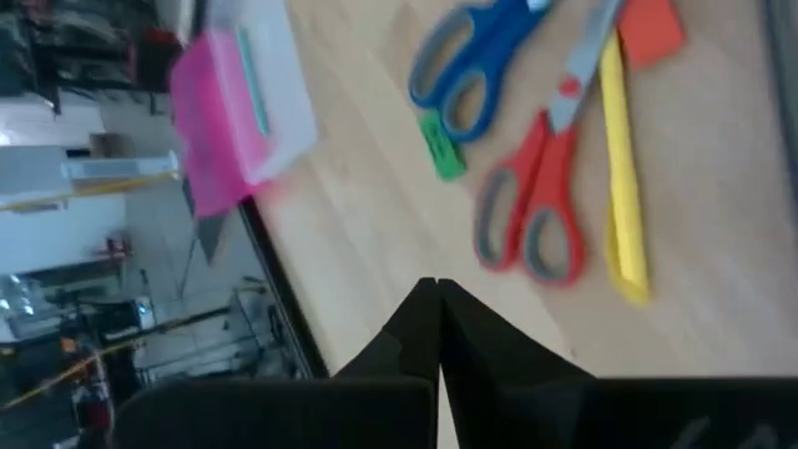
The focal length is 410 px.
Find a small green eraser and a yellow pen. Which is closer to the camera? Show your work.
Small green eraser: at (450, 166), depth ~ 27.1 cm
Yellow pen: at (625, 242), depth ~ 19.1 cm
Comparison: 19.1 < 27.1
Answer: yellow pen
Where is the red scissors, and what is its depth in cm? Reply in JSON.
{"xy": [533, 172], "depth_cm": 22.2}
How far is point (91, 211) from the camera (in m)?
4.62
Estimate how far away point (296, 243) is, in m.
0.48
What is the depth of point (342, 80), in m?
0.36
